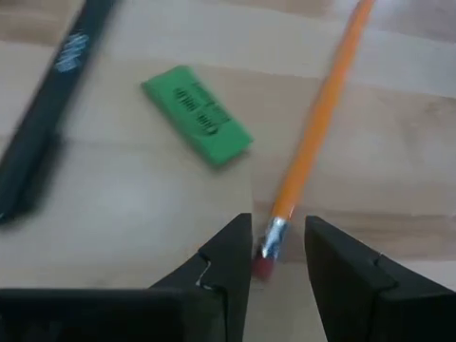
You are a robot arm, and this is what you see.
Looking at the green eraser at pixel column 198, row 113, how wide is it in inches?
Roughly 0.8 inches.

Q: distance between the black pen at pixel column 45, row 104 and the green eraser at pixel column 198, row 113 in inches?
Roughly 2.0 inches.

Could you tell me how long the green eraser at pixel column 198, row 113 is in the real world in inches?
Roughly 1.6 inches.

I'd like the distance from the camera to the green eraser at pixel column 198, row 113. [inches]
Roughly 4.4 inches.

